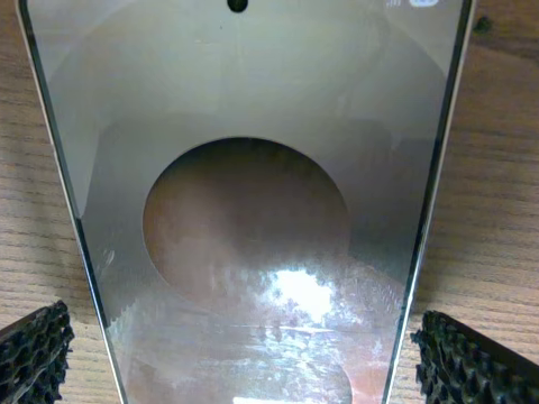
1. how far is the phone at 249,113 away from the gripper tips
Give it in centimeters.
5.7 centimeters, roughly.
